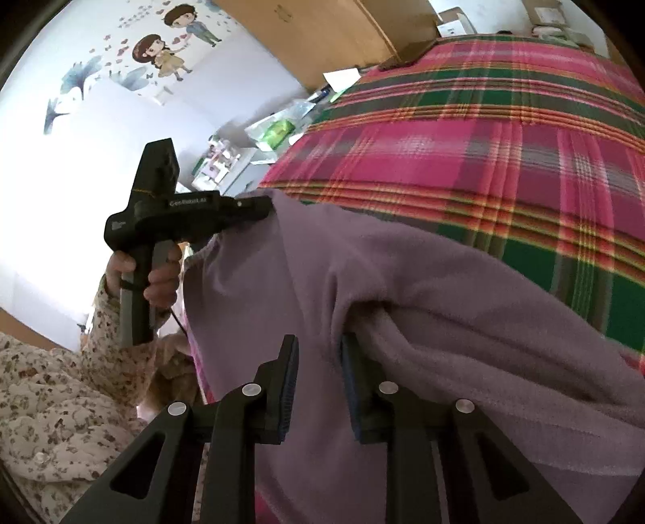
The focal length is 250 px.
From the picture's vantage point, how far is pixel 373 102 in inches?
11.10

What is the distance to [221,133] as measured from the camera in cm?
120.1

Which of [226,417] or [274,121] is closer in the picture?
[226,417]

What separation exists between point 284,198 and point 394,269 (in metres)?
0.155

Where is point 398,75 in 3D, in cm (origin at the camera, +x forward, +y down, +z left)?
(29.0, -32.7, -12.4)

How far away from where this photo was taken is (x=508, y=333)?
0.303 ft

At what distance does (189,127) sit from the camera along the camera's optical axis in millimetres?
1079

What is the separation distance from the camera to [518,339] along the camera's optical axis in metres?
0.088

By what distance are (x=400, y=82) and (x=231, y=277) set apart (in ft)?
1.187

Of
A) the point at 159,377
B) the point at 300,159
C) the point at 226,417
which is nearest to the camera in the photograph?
the point at 226,417

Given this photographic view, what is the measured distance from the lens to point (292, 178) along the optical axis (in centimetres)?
30.2

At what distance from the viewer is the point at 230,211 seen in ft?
0.744

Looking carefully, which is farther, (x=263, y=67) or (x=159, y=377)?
(x=263, y=67)

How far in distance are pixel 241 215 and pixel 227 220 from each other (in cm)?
2.1

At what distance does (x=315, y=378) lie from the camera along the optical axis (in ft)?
0.464

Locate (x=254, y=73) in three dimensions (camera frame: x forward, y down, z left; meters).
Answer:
(1.094, -1.243, 0.410)

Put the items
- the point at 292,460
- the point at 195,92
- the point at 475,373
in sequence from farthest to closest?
the point at 195,92 → the point at 292,460 → the point at 475,373

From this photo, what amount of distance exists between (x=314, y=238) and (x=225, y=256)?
0.123 m

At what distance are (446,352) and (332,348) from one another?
62 millimetres

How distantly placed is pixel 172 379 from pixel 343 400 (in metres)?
0.849

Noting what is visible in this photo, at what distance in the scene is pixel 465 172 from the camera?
0.152 metres

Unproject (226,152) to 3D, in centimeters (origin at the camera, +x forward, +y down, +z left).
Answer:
(103.3, -60.4, 45.8)

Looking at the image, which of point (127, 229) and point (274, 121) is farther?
point (274, 121)
